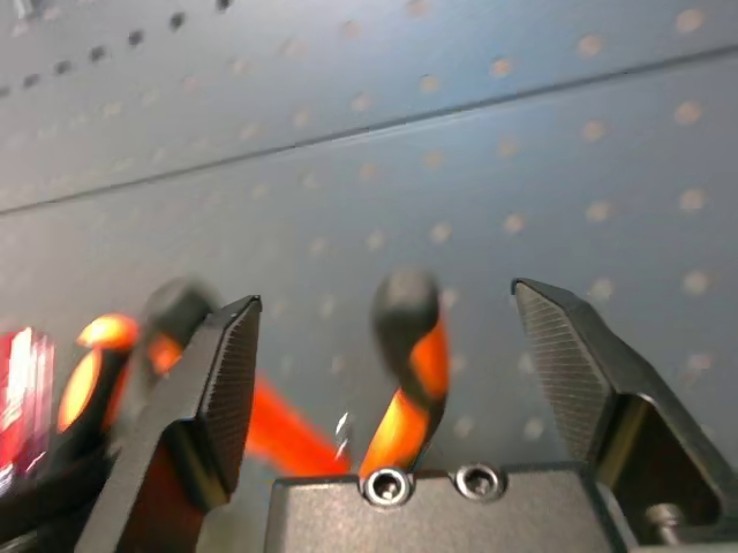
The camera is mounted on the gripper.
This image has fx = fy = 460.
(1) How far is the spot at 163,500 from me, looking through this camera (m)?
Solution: 0.075
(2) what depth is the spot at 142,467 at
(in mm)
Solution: 72
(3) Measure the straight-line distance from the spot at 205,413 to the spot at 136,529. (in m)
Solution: 0.021
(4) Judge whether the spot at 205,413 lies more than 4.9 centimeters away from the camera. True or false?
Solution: true
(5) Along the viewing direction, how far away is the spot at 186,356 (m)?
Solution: 0.095
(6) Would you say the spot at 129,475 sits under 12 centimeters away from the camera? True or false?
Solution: true
